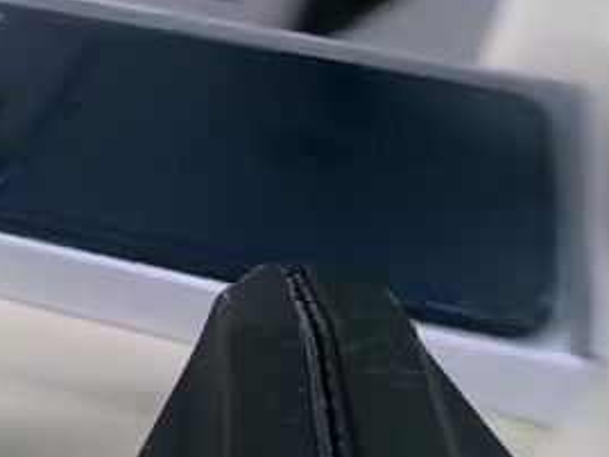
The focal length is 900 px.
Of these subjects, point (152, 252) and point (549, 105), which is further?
point (549, 105)

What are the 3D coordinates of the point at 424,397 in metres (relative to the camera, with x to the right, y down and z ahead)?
(0.009, 0.013, 0.071)

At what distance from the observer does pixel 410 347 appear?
0.249ft

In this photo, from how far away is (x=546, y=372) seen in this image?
0.560ft

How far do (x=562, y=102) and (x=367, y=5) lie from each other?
0.180 ft

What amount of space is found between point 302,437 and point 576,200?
149 millimetres

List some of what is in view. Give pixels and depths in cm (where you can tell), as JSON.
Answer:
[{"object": "phone", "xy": [232, 152]}, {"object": "white box", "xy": [143, 286], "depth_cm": 17.4}]

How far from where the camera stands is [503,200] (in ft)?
0.646

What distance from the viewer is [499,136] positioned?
0.693 feet

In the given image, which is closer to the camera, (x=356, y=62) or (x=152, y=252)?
(x=152, y=252)

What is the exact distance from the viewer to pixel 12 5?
22.8 cm

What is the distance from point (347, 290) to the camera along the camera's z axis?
8.3 cm

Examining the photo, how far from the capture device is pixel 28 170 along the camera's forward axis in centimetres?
18.6

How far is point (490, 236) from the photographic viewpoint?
189 mm

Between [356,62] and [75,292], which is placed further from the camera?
[356,62]

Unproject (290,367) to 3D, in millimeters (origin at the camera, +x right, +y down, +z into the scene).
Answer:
(-1, 11, 72)

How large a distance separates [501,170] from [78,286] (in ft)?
0.314
